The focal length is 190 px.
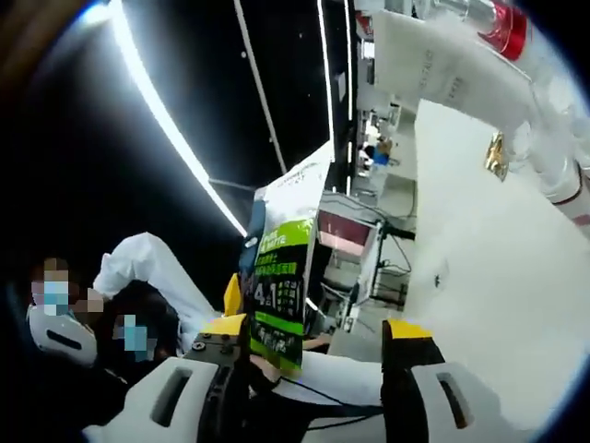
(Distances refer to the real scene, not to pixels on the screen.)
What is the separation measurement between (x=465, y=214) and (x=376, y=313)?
5.606 ft

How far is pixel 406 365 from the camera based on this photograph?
0.056 m

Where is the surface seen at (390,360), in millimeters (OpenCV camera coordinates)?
(35, 54, 63)

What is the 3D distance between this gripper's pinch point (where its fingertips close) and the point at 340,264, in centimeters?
527.3

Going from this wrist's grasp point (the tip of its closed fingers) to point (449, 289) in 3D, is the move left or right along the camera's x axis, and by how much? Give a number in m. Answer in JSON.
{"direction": "right", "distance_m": 0.242}

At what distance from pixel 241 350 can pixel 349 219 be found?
0.638 meters

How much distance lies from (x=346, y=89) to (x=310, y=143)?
2378 mm

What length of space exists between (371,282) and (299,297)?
20.56 inches

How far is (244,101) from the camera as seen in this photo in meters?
2.313

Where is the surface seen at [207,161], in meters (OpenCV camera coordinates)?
(-1.295, -0.916, 2.214)

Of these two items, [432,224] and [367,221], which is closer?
[432,224]

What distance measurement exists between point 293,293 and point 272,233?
0.053 metres

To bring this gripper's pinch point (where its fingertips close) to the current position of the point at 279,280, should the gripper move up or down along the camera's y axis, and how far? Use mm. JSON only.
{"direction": "up", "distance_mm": 22}

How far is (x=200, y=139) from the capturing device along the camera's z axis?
1.969 metres

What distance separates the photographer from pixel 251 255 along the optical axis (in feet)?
0.572

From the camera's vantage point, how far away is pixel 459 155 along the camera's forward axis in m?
0.303

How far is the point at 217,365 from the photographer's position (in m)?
0.060

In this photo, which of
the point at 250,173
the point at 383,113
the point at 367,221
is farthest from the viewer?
the point at 383,113

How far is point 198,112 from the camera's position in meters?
1.751

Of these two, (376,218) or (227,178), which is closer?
(376,218)

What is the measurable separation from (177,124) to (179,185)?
85.8cm

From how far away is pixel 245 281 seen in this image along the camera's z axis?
0.168m

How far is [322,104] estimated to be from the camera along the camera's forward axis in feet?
14.115

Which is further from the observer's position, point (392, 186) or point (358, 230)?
point (392, 186)

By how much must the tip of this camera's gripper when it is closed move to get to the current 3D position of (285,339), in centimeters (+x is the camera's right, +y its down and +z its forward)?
(-2.5, 1.6, -1.4)

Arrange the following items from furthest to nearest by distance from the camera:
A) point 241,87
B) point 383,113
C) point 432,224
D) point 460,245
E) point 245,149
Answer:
point 383,113
point 245,149
point 241,87
point 432,224
point 460,245

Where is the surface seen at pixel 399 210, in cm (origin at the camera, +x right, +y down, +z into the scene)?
(192.4, -40.9, 369.6)
